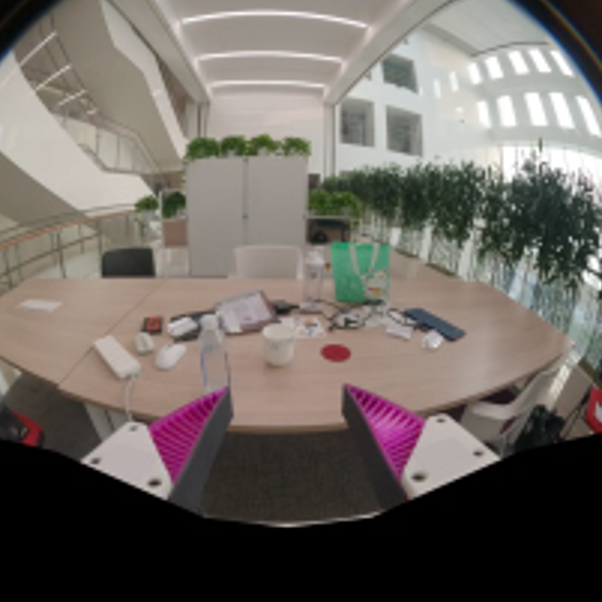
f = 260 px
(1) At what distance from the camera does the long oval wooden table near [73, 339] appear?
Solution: 0.66 m.
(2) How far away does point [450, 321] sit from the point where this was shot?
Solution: 1.00 m.
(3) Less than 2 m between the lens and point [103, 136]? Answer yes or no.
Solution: No.
